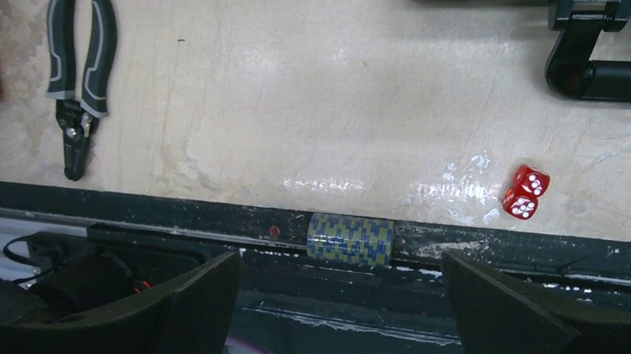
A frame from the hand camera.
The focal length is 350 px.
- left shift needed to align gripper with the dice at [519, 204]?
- no
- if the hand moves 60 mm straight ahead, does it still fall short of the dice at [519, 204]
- yes
